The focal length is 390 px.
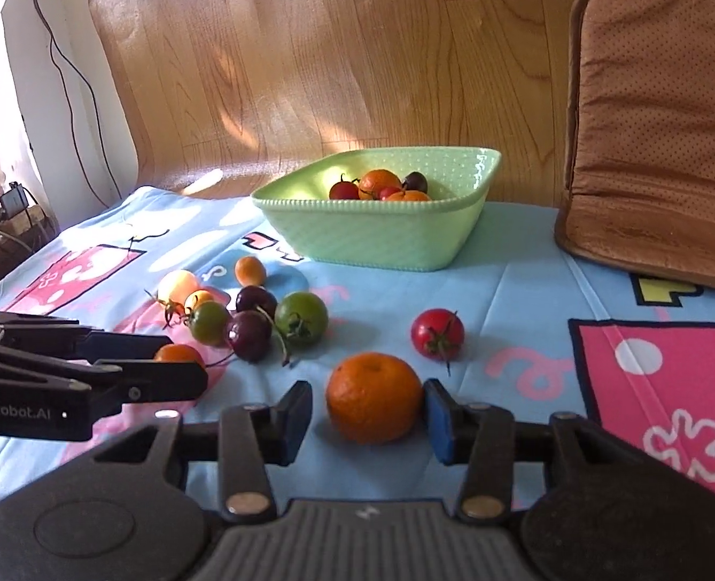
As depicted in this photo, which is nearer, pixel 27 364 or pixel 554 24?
pixel 27 364

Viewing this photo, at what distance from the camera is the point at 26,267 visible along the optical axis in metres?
0.444

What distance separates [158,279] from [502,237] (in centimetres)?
29.0

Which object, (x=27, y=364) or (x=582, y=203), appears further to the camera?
(x=582, y=203)

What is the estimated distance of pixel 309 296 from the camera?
0.210 meters

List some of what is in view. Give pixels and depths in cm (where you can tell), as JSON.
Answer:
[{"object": "mandarin", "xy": [374, 397], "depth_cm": 13.9}, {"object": "cartoon-print cloth", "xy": [534, 295], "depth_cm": 21.9}, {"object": "red tomato", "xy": [436, 333], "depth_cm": 17.6}, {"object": "power strip", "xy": [5, 204]}, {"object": "brown cushion", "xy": [684, 129], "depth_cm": 24.5}]

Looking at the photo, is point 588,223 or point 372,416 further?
point 588,223

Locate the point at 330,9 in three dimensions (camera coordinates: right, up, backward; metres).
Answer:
(-0.029, 0.292, -0.340)

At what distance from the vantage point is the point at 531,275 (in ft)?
0.780

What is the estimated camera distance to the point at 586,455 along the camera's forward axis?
0.226 ft

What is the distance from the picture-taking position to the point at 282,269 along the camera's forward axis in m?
0.292

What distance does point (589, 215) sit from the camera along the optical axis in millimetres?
285

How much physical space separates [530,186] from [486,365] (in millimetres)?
259

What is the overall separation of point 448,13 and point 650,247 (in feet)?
0.882

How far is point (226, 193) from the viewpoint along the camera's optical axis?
51.9cm

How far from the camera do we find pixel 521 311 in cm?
20.7

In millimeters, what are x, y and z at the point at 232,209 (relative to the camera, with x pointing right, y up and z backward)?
(-148, 96, -449)

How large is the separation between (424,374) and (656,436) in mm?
111
